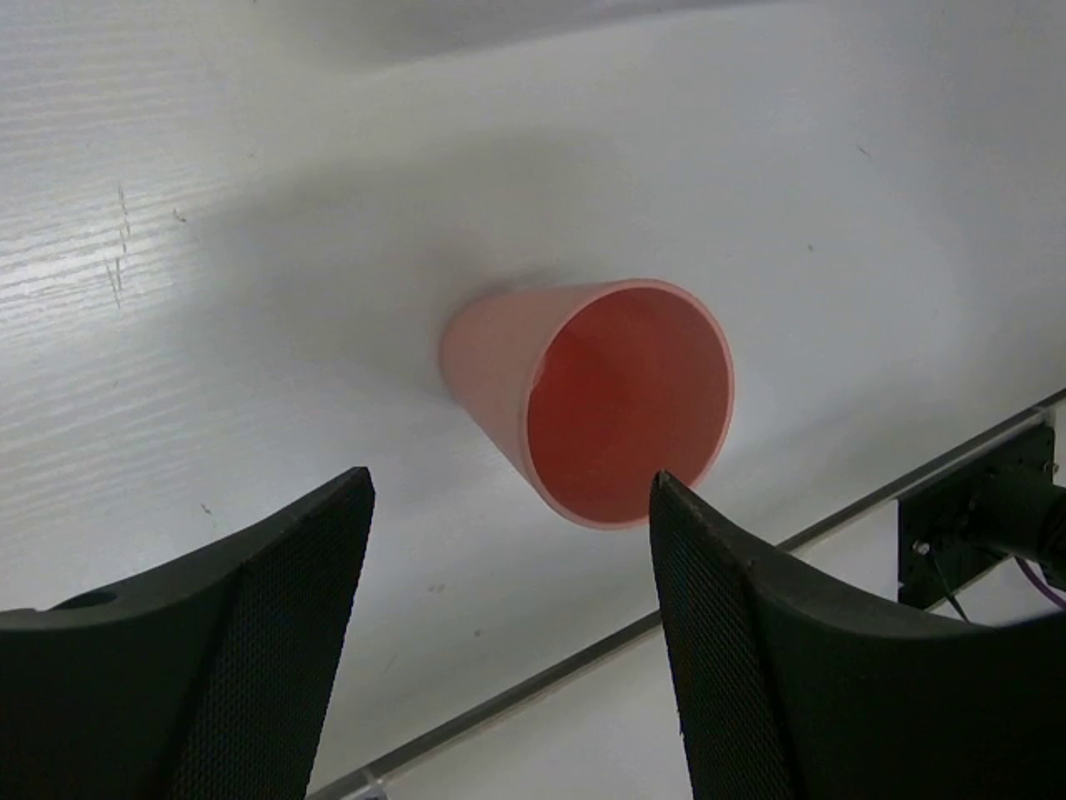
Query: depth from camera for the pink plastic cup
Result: Somewhere near 0.307 meters.
